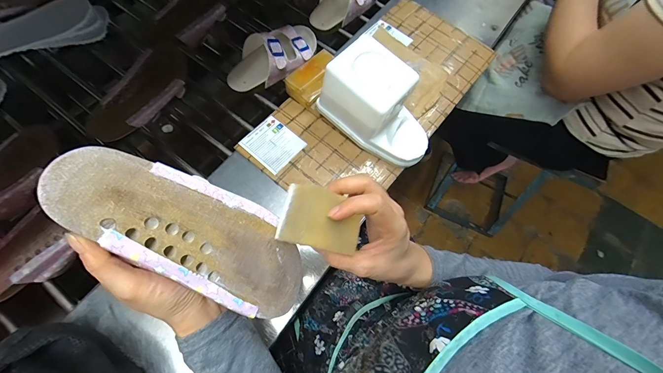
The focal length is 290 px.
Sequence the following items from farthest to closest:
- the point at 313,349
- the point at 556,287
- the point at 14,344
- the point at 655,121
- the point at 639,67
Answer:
the point at 655,121
the point at 639,67
the point at 313,349
the point at 14,344
the point at 556,287

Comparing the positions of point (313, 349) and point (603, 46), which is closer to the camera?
point (313, 349)

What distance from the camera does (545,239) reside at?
130.4cm

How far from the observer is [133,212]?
0.718ft

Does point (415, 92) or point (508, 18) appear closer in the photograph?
point (415, 92)

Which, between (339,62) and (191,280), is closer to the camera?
(191,280)

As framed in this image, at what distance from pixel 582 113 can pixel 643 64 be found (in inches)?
6.22

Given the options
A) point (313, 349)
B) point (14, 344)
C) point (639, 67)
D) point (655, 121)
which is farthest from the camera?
point (655, 121)

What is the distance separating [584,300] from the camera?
0.20m

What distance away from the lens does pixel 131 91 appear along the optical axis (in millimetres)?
527

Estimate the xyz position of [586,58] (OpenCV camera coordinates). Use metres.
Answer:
(0.437, -0.218, 0.500)

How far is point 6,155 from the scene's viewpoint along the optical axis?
0.47m

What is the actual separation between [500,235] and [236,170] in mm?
1222

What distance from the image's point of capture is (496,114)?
732 mm

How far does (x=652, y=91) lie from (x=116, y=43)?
3.327ft

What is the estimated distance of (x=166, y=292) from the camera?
234mm

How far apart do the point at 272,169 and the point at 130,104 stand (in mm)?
296

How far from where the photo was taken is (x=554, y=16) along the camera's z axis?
0.54m

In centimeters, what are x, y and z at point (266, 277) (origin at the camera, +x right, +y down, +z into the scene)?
(-6.0, 8.4, 27.2)

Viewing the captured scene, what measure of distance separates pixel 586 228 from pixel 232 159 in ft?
5.29

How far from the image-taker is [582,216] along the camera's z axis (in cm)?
135.0

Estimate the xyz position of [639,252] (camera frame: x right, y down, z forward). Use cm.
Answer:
(135.7, 29.3, 128.8)

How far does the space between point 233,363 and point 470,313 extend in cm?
21.2
